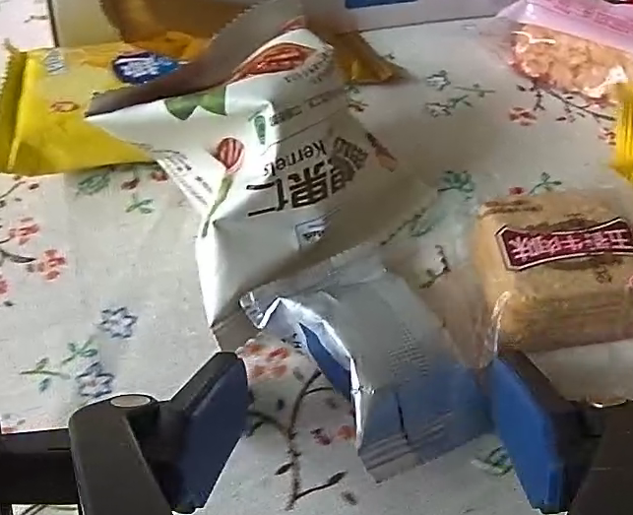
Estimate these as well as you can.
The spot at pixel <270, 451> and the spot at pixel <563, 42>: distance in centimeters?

17.5 cm

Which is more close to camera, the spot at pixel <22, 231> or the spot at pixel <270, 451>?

the spot at pixel <270, 451>

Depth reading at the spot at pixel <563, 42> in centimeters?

24.2 cm

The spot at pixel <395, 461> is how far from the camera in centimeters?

14.6 cm

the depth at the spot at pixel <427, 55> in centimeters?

26.5 cm

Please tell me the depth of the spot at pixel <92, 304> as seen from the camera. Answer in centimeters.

18.6 cm

